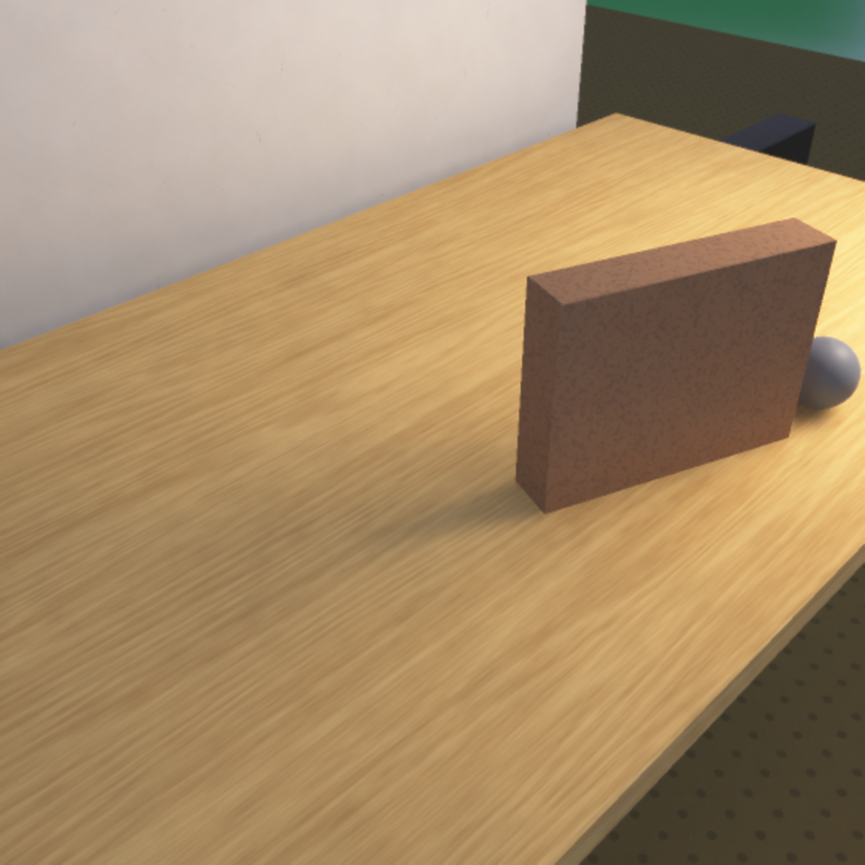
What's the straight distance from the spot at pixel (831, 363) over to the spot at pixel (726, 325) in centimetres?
14.1cm
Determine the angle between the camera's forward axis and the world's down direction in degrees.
55°
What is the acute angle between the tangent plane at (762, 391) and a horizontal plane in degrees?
90°
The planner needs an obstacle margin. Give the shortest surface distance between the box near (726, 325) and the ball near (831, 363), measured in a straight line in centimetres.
2.3cm
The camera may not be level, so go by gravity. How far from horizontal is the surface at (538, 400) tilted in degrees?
90°
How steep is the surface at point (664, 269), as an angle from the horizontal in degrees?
0°
